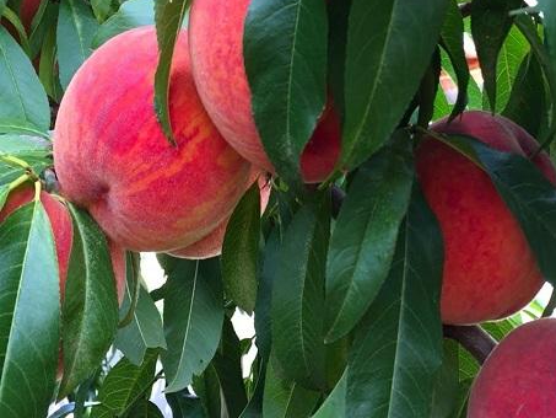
Q1. Width across the ripe peach at [140, 150], please. In m, please. Round it. Leave out the unit.
A1. 0.08

Q2. What is the depth value of the ripe peach at [140, 150], in m? Round it. Leave out the unit.
A2. 0.63

